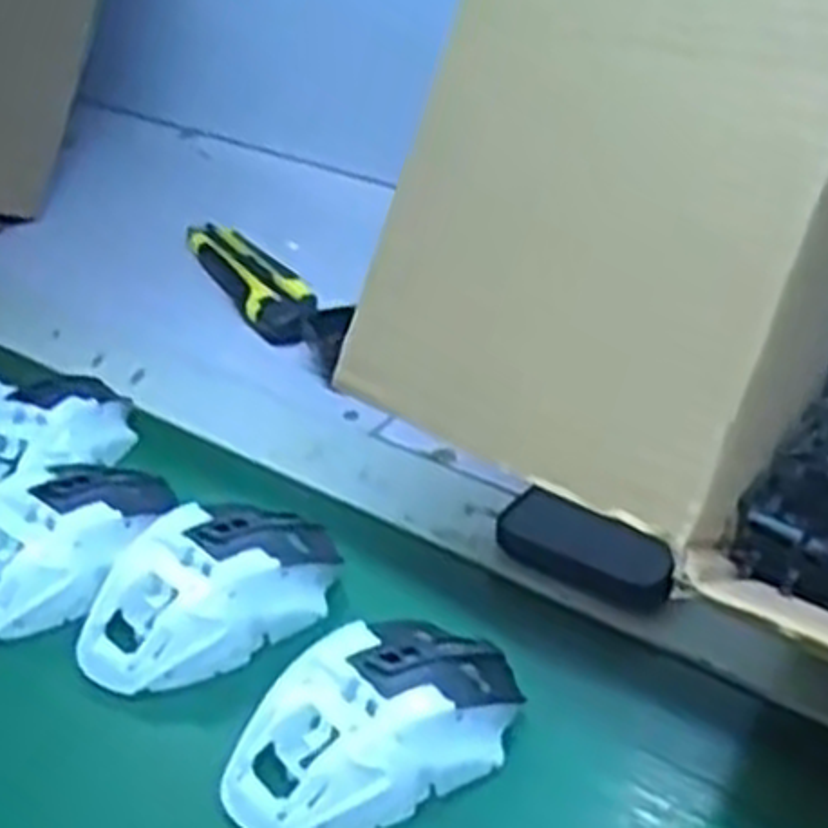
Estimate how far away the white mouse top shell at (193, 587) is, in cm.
55.9
